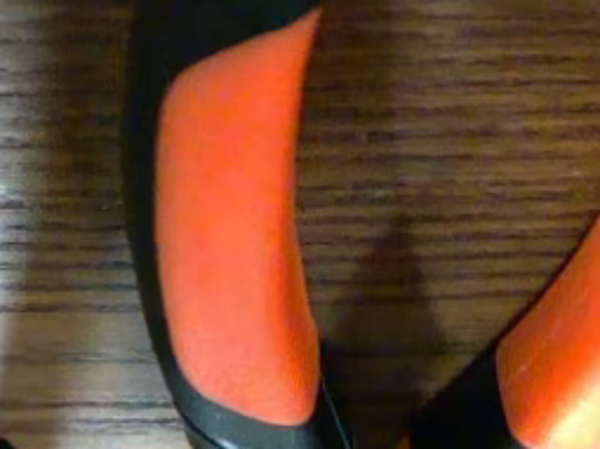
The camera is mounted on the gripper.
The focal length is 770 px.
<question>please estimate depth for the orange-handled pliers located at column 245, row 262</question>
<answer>In camera coordinates, the orange-handled pliers located at column 245, row 262 have a depth of 0.058 m.</answer>
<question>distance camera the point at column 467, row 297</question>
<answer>The distance from the camera to the point at column 467, row 297 comes out to 0.081 m.</answer>
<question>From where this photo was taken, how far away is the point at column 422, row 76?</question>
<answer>The point at column 422, row 76 is at a depth of 0.067 m.</answer>
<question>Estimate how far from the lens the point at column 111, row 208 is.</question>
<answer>The camera sees the point at column 111, row 208 at a depth of 0.076 m.</answer>
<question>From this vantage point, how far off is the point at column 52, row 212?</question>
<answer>The point at column 52, row 212 lies at roughly 0.076 m from the camera.</answer>
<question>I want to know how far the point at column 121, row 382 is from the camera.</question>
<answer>The point at column 121, row 382 is at a depth of 0.089 m.</answer>
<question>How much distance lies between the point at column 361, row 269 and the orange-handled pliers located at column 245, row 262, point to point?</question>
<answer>The point at column 361, row 269 and the orange-handled pliers located at column 245, row 262 sit about 0.023 m from each other.</answer>
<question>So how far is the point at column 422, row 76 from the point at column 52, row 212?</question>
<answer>The point at column 52, row 212 lies at a distance from the point at column 422, row 76 of about 0.038 m.</answer>
